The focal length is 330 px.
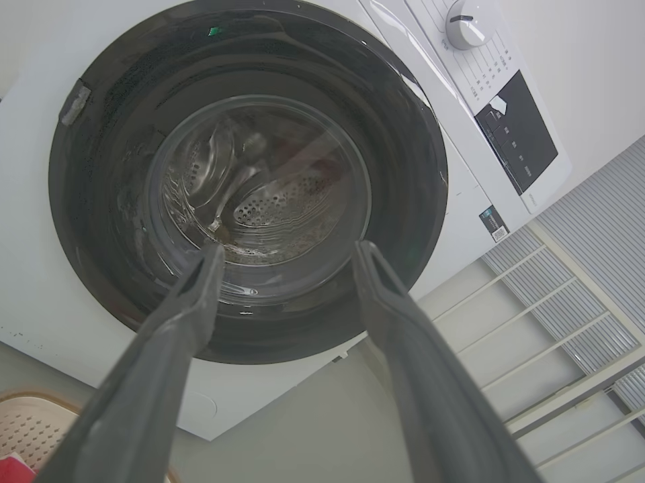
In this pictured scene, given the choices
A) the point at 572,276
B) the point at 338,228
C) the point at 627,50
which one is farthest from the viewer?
the point at 572,276

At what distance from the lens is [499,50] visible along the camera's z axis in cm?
41.1

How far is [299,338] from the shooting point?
0.521m

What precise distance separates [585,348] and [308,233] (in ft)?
8.292

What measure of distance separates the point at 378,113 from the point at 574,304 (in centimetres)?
244.2

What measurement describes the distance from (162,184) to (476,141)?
0.425 meters

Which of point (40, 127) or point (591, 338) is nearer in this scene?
point (40, 127)

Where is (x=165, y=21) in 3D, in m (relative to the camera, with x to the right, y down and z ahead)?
(-0.149, -0.210, 0.292)

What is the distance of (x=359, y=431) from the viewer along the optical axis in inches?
49.12

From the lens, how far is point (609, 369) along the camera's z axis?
217.2cm

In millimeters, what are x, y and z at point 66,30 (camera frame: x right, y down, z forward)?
(-258, -214, 297)

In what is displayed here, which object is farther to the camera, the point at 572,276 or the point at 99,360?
the point at 572,276

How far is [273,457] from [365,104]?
33.93 inches

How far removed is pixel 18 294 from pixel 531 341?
263.8 centimetres

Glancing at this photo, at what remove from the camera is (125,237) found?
0.410 metres

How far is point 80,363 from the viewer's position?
1.712ft

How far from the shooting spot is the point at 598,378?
216.8cm

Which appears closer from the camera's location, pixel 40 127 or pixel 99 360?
pixel 40 127

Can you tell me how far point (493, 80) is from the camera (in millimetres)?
424

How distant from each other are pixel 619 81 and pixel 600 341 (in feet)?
5.853

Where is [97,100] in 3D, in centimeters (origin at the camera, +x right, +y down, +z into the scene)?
(-22.9, -14.4, 31.0)

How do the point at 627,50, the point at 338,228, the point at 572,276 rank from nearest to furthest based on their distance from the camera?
1. the point at 338,228
2. the point at 627,50
3. the point at 572,276

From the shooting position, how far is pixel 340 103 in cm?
37.6
